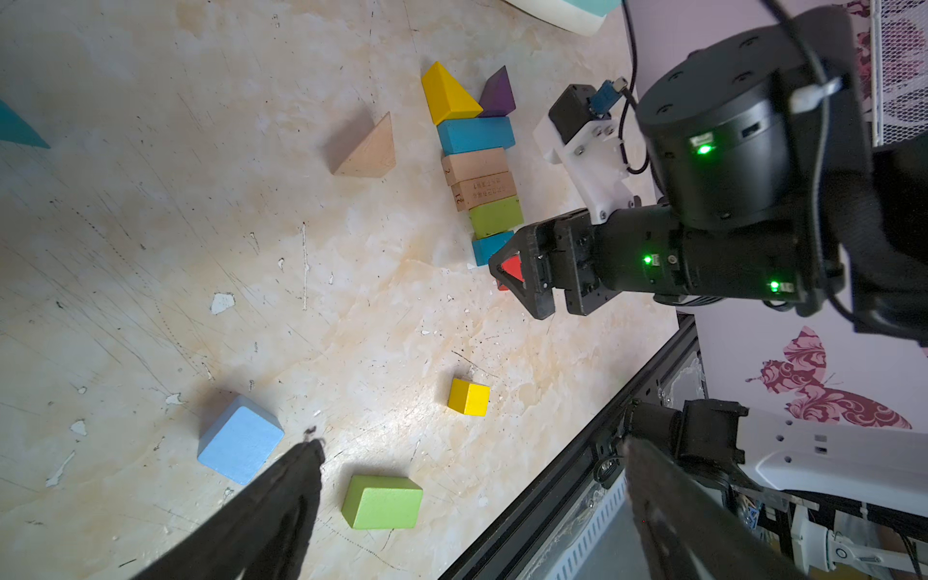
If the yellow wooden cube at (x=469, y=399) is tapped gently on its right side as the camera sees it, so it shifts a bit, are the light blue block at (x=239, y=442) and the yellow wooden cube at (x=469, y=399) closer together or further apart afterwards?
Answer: Closer together.
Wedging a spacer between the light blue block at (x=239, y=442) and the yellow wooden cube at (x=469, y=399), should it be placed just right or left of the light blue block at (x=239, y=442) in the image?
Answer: Right.
